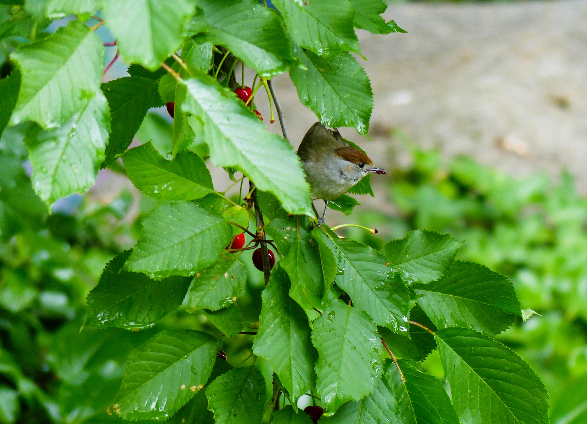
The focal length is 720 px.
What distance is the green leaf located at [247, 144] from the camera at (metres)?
0.409 m

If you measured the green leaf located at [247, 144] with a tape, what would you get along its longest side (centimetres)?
10.4 cm

